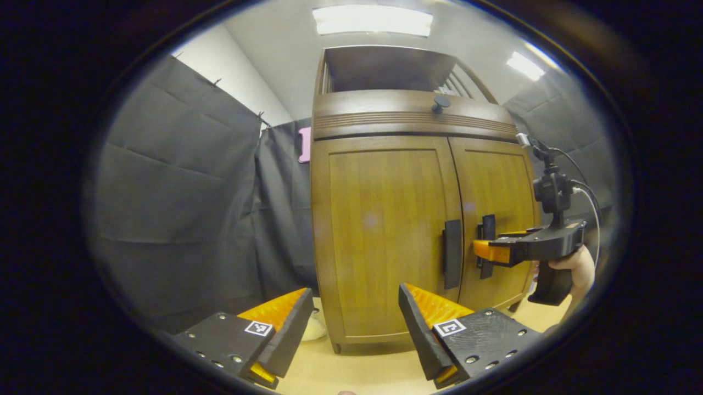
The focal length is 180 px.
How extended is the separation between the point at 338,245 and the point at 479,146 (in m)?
0.31

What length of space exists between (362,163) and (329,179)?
2.20 inches

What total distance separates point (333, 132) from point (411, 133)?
0.13 m

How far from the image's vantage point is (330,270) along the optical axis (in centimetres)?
24.5

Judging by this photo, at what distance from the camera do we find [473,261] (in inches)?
8.74

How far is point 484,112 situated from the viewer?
0.24m

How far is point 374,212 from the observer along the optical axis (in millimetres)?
250

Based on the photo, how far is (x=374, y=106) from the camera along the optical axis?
26.4 centimetres

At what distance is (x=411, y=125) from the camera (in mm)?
253

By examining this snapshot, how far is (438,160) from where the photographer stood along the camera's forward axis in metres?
0.25

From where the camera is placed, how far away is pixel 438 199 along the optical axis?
245 millimetres

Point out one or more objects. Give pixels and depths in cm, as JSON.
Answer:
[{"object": "cabinet", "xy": [384, 230], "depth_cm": 24.7}]

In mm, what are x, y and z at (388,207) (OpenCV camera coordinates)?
(53, 11, 250)

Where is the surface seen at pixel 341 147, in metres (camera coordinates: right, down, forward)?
(-0.015, -0.093, 0.260)

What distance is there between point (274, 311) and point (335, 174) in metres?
0.21
